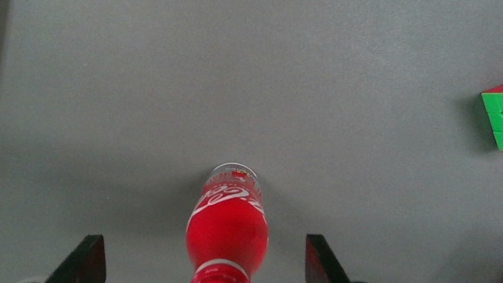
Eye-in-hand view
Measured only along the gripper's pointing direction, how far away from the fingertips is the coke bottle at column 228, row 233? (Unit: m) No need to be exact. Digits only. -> 0.03
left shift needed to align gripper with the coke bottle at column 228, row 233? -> no
